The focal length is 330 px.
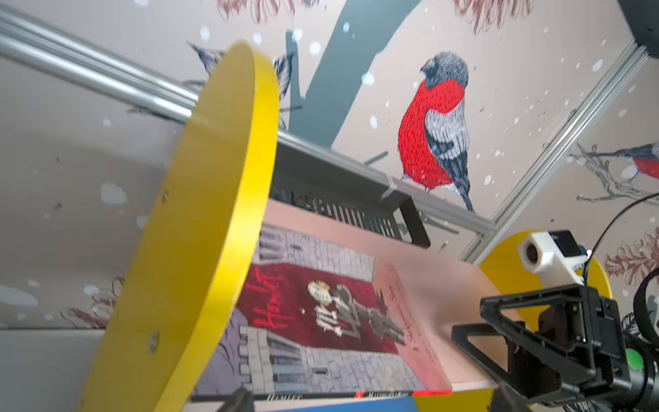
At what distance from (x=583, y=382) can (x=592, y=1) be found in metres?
0.722

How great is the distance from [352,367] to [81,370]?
1.690ft

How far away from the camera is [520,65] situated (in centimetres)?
64.0

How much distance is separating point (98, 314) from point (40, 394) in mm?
128

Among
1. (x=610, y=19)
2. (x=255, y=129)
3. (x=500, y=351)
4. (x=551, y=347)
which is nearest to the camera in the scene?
(x=255, y=129)

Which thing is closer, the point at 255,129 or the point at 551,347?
the point at 255,129

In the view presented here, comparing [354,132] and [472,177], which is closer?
[354,132]

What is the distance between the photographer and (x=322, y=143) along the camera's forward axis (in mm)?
584

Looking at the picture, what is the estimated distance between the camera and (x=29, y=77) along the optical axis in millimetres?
404

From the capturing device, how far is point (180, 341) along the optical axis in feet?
0.483

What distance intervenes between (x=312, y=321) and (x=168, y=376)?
10.2 centimetres

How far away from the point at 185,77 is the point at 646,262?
893mm

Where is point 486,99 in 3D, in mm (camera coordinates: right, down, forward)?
(330, -208, 658)

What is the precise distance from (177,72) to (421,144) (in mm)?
437

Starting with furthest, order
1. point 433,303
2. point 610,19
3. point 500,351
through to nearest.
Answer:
point 610,19 > point 433,303 > point 500,351

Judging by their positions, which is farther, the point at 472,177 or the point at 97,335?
the point at 472,177

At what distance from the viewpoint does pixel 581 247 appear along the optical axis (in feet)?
0.986

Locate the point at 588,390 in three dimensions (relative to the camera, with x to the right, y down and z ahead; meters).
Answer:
(0.199, 0.132, 0.227)

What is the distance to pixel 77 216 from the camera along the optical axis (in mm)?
508

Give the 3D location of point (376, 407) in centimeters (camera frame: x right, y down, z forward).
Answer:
(8.2, 32.1, 55.2)

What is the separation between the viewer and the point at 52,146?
45.1 centimetres

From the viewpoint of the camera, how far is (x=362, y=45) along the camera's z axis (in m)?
0.516

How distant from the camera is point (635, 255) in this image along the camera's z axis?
62.2 centimetres
